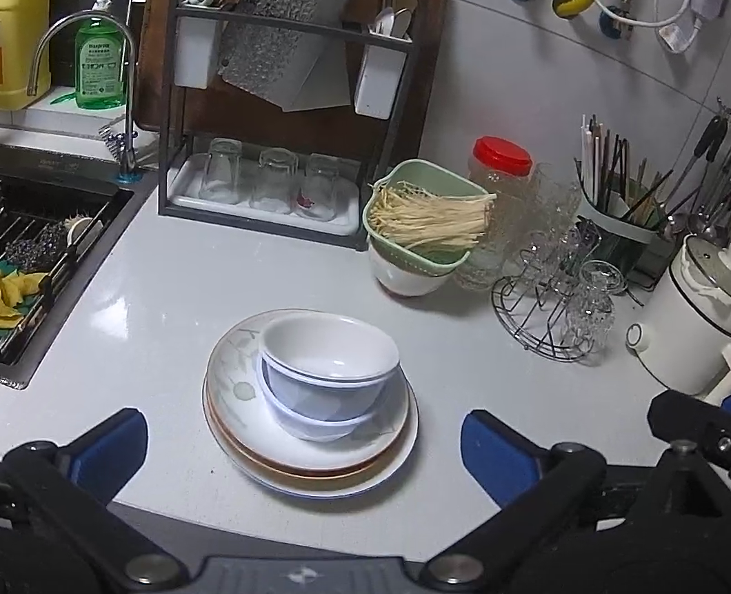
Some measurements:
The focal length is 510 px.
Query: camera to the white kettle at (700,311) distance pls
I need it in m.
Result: About 0.608 m
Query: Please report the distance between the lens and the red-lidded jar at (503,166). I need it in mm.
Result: About 716 mm
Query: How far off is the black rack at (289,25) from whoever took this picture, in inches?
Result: About 20.6 in
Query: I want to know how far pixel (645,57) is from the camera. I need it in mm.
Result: About 678 mm
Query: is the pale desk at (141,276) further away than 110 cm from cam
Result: No
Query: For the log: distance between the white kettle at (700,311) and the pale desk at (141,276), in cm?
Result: About 73.2 cm
